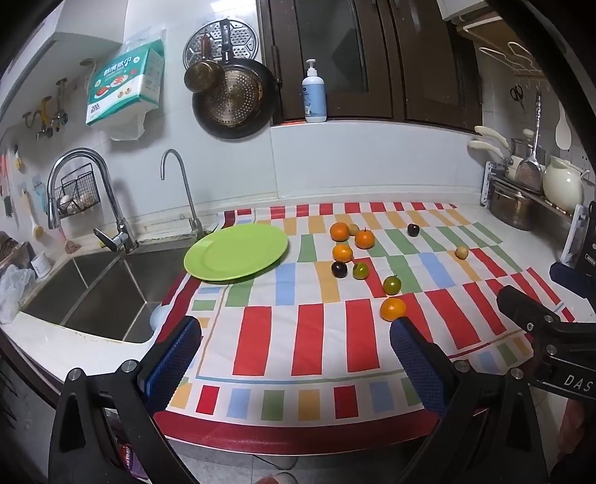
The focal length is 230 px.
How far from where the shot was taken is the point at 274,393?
210 mm

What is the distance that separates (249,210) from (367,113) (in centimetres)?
45.8

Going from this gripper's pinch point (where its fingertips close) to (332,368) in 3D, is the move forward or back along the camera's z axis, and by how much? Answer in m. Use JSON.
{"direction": "forward", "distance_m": 0.101}

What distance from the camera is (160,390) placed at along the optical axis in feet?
0.201

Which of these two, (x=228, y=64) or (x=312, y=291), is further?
(x=228, y=64)

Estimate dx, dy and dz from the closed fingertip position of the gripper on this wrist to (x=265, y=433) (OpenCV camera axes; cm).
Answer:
(-2.9, 14.0, 4.0)

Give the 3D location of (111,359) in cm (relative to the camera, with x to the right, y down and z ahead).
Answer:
(-28.0, 16.2, 23.6)

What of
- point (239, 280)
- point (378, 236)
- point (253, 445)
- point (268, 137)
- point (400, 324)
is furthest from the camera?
point (268, 137)

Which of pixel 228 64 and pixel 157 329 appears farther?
pixel 228 64

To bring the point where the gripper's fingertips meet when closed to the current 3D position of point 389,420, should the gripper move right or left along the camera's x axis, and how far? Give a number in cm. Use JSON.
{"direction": "right", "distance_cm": 9.2}

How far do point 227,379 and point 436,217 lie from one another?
0.618 m

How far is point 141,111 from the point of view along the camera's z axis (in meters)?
0.417

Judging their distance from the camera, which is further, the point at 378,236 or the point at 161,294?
the point at 161,294

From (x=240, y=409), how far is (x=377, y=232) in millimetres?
444

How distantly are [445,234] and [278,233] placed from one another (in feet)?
1.301

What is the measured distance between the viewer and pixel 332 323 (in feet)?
0.952

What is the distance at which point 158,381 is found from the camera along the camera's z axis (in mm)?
62

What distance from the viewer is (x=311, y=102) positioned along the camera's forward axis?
0.504 metres

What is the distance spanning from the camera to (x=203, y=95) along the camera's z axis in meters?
0.441

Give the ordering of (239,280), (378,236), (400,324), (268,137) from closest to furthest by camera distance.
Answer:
1. (400,324)
2. (239,280)
3. (378,236)
4. (268,137)

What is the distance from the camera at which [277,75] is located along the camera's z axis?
1.631 feet

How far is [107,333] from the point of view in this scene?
473mm

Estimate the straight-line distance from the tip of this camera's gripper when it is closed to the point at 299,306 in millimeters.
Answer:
199

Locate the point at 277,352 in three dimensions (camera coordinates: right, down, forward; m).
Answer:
(-0.022, 0.120, 0.259)

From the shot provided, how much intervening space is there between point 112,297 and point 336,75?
938mm

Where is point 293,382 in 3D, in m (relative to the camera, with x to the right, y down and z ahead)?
(-0.002, 0.141, 0.221)

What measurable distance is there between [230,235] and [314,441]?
460 mm
